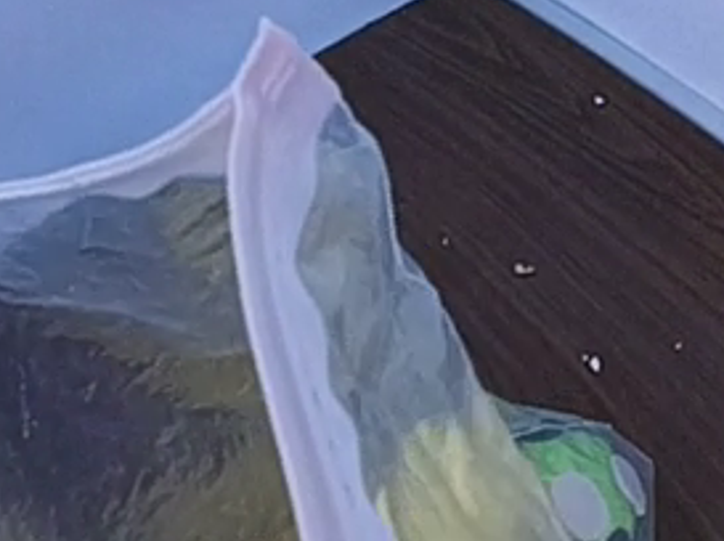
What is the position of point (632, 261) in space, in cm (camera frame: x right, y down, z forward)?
(15.8, -0.7, 51.2)

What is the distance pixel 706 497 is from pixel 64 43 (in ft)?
1.77

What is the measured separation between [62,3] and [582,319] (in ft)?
1.41

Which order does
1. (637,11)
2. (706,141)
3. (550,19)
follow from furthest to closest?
(550,19) > (637,11) > (706,141)

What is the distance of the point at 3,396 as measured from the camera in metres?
0.14

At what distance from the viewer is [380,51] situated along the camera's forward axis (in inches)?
27.12

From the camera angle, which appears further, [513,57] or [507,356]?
[513,57]

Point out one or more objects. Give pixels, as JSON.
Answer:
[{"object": "zipper", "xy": [293, 404]}]

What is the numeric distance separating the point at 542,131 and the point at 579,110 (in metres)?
0.03

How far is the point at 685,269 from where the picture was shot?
0.50 m

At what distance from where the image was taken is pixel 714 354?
0.46m

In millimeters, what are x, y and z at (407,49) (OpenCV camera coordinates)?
(35, -171, 684)

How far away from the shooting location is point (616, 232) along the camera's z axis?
0.53 m

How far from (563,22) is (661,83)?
103 millimetres

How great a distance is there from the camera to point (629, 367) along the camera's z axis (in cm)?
46.8

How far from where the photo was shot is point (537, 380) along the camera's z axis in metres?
0.48

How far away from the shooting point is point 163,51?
0.70 meters

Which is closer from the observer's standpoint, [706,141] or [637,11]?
[706,141]
